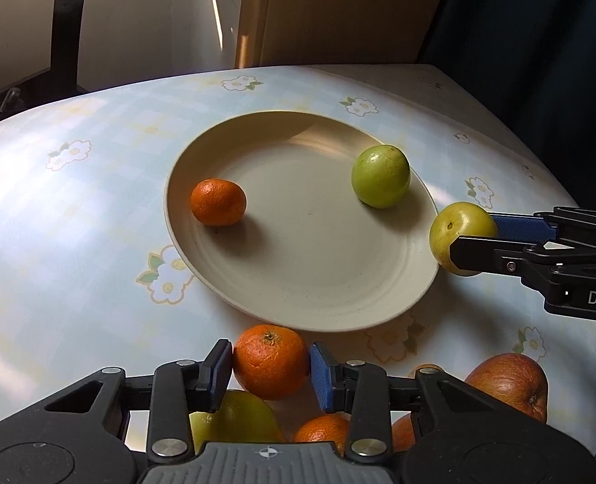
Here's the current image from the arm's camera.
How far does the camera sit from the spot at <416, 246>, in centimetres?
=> Roughly 21.6 cm from the viewpoint.
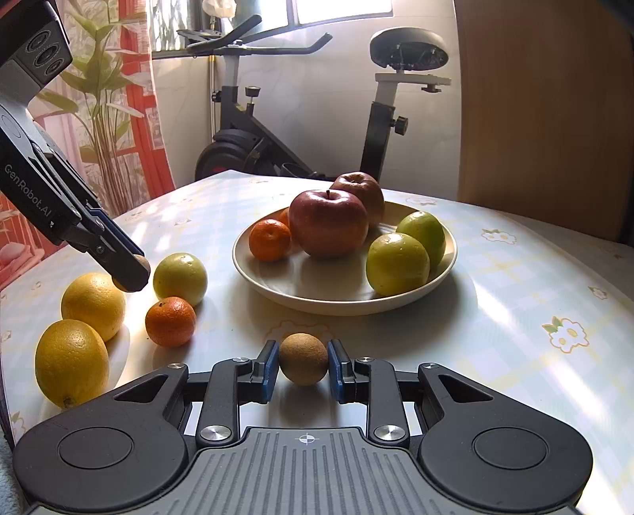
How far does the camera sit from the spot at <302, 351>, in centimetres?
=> Roughly 11.8 cm from the viewpoint.
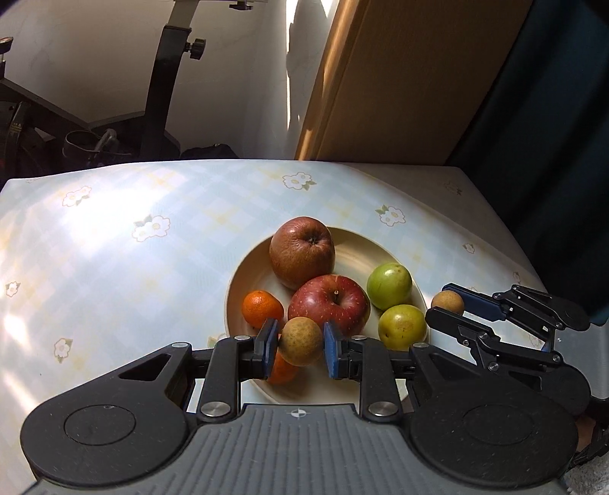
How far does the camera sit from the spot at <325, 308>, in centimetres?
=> Roughly 18.6 cm from the viewpoint.
